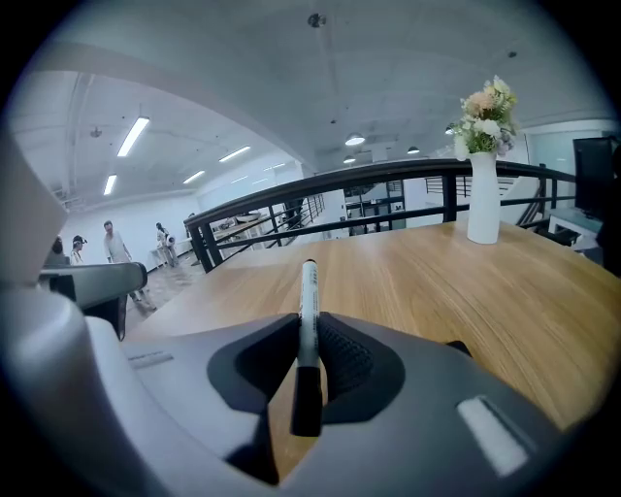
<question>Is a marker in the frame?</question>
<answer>yep</answer>
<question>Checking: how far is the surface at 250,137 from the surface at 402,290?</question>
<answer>Measured point to point, the surface at 250,137 and the surface at 402,290 are 190 inches apart.</answer>
